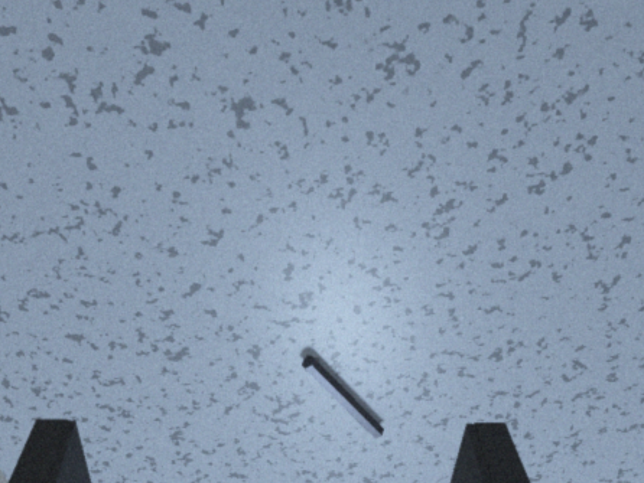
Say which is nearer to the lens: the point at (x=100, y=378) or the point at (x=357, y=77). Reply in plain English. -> The nearer to the camera, of the point at (x=100, y=378) and the point at (x=357, y=77), is the point at (x=357, y=77).
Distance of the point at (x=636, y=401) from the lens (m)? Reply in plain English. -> The point at (x=636, y=401) is at a depth of 0.276 m.
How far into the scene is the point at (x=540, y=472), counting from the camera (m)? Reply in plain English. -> The distance between the camera and the point at (x=540, y=472) comes out to 0.301 m.
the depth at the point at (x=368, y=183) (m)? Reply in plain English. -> From the lens, the point at (x=368, y=183) is about 0.206 m away.
